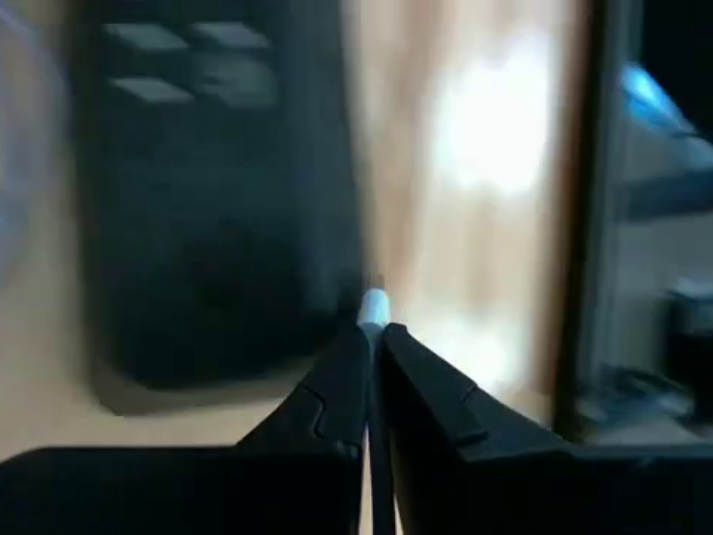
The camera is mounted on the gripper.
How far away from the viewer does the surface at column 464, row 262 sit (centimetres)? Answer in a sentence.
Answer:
In this image, the depth of the surface at column 464, row 262 is roughly 23.0 cm.
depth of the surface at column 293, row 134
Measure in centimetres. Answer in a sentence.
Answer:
In camera coordinates, the surface at column 293, row 134 has a depth of 17.4 cm.
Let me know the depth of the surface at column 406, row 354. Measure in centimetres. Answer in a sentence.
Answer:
Looking through the camera, the surface at column 406, row 354 is about 8.8 cm away.
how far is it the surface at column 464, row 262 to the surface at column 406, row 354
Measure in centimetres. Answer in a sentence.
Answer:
Between the surface at column 464, row 262 and the surface at column 406, row 354, the distance is 14.9 cm.
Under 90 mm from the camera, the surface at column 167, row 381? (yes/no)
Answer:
no
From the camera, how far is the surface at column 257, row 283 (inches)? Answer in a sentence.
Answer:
In this image, the depth of the surface at column 257, row 283 is roughly 6.4 in.
